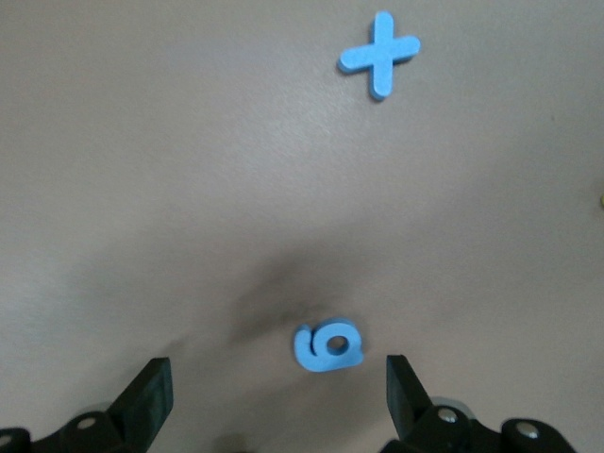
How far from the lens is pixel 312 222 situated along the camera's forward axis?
17.8cm

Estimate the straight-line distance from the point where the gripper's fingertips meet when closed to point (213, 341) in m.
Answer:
0.037

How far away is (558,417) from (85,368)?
24.9 centimetres

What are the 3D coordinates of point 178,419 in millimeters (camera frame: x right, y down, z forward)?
(-63, 96, 181)

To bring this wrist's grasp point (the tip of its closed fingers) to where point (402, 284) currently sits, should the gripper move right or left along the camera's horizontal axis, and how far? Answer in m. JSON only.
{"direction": "right", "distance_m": 0.061}

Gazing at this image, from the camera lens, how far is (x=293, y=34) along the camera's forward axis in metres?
0.169

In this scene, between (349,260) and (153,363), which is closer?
(153,363)

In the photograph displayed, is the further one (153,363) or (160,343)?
(160,343)

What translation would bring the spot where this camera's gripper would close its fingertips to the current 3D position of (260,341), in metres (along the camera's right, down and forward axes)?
(-0.011, -0.004, 0.017)

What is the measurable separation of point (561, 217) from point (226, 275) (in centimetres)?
17.4

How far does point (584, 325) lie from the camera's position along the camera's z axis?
0.637 ft

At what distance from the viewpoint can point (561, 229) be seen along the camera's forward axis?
0.188 m

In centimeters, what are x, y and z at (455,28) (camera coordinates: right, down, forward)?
(7.3, -9.6, 17.5)

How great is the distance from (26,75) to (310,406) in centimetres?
20.5

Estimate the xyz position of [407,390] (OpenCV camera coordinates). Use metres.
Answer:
(0.034, 0.054, 0.120)

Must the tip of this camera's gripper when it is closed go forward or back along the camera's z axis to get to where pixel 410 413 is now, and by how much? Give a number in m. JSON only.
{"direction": "back", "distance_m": 0.048}

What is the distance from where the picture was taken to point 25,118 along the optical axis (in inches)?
6.41

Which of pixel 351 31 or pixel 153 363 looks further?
pixel 351 31

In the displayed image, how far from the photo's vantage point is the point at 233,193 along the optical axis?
0.174 meters

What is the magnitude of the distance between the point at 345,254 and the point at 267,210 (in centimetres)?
4.4

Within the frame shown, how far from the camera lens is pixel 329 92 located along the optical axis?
0.567ft

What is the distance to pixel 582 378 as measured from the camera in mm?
197

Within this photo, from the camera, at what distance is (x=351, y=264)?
0.181m

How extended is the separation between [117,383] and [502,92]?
238mm

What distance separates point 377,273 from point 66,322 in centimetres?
15.2
